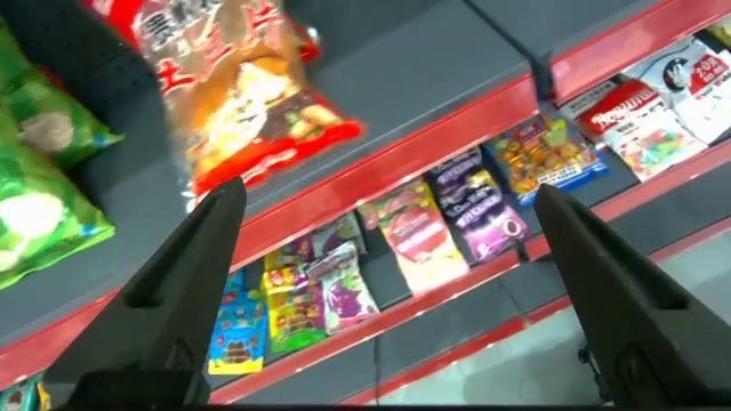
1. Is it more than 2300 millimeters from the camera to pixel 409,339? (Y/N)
N
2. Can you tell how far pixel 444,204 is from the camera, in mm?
736 millimeters
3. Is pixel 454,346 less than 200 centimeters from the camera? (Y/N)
Y
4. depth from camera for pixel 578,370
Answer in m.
0.979 meters
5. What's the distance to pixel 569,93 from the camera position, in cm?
33.1 centimeters
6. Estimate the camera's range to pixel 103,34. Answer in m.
0.459 meters
